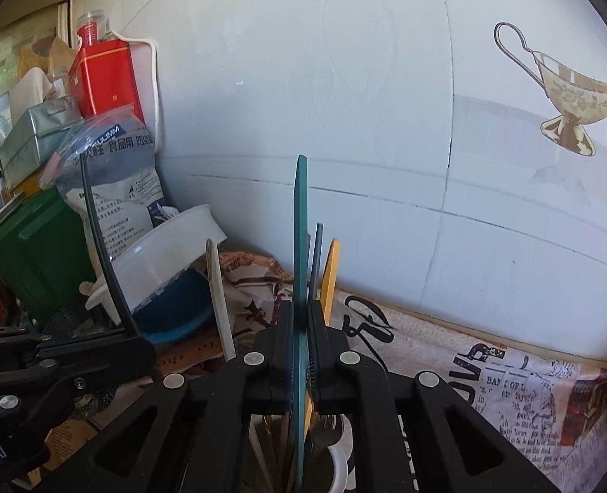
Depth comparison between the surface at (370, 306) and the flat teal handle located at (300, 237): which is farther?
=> the surface at (370, 306)
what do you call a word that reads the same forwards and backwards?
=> It's called a palindrome.
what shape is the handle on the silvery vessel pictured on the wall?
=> a curved loop
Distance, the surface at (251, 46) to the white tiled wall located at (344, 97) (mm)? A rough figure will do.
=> 104 mm
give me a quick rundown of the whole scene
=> A black gripper is reaching toward a group of upright utensils in front of a pale wall. Containers, a plastic bag and tubs are piled up on the left, and a sheet with newspaper-style print runs along the base of the wall.
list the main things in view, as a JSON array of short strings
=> ["black gripper", "teal utensil handle", "yellow utensil handle", "fork", "white tub", "blue bowl", "printed plastic bag", "red container", "green container", "newspaper-print cloth", "white wall", "gravy boat picture"]
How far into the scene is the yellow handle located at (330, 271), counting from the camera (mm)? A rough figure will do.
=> 132 mm
